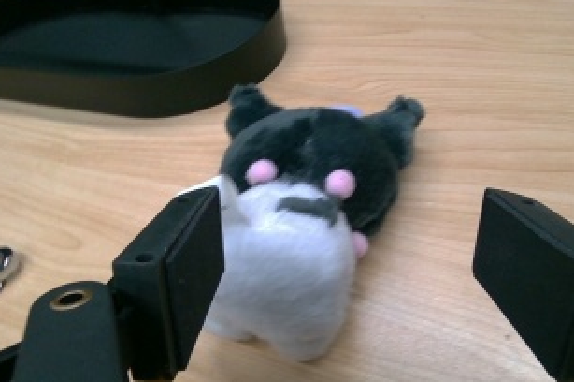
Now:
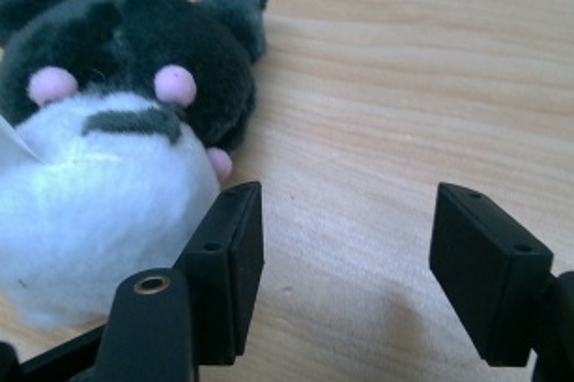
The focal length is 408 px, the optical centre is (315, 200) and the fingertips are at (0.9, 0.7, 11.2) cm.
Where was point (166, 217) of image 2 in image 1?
[317, 277]
